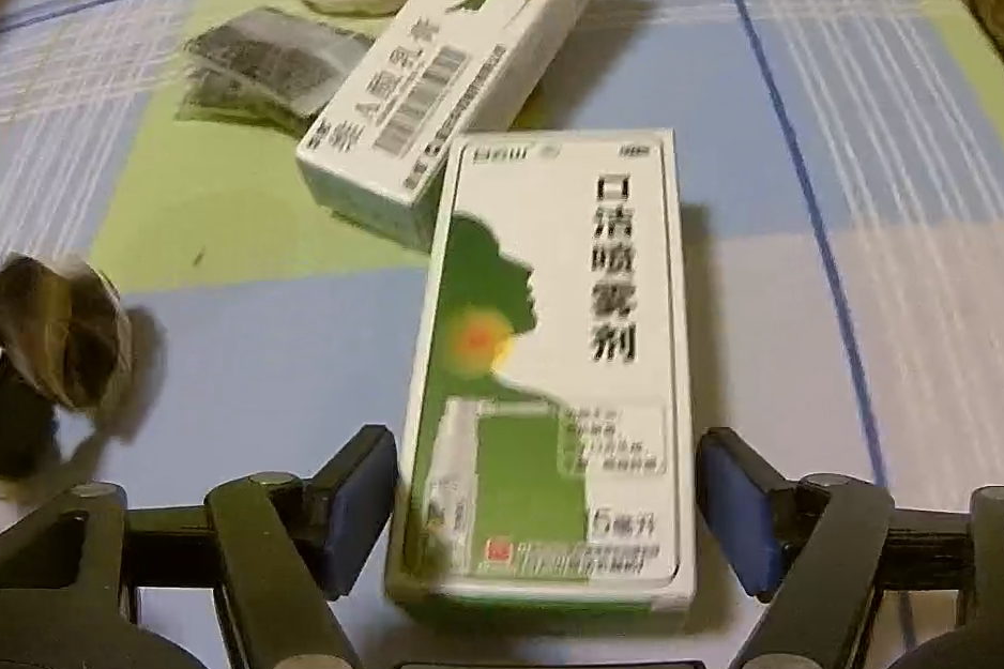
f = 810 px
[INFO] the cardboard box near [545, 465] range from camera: 13.4 centimeters.
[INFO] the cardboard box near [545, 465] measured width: 5.0 centimeters.
